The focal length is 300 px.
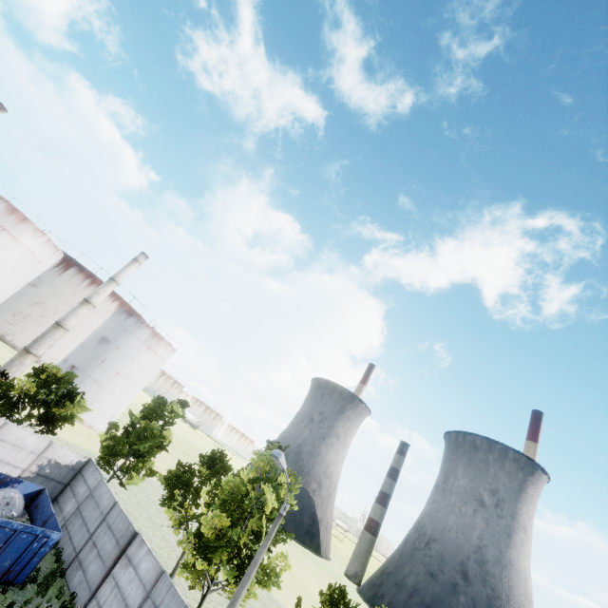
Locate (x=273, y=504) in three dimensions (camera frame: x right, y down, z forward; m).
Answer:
(-1.62, 10.53, 15.94)

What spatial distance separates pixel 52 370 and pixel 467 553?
81657 mm

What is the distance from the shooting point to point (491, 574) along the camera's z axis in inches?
2387

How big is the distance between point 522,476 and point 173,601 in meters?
86.1

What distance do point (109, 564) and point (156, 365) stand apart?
43.0 meters

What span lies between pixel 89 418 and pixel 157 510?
2211cm

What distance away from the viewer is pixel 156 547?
25688 millimetres

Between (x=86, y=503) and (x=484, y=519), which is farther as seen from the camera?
(x=484, y=519)

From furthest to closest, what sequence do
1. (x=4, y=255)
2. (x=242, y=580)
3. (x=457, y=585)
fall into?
(x=457, y=585) → (x=4, y=255) → (x=242, y=580)

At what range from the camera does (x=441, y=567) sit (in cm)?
6269

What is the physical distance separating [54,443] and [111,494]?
5442mm

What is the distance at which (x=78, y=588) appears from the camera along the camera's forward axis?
1518 centimetres

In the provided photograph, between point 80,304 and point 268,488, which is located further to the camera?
point 80,304

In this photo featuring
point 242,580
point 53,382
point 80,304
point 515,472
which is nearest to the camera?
point 242,580

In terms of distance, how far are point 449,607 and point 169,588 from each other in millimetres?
70698

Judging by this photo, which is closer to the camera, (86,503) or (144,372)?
(86,503)

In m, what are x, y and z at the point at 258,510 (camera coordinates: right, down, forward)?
(-2.58, 11.82, 17.39)

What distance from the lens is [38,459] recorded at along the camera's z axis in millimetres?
19219

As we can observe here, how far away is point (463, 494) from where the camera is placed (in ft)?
236

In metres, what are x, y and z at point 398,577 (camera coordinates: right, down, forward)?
(20.17, 58.29, 64.88)

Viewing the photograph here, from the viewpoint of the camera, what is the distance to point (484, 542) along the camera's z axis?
64250mm

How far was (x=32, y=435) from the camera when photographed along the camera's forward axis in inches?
743

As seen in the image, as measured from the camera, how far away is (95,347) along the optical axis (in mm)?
49594
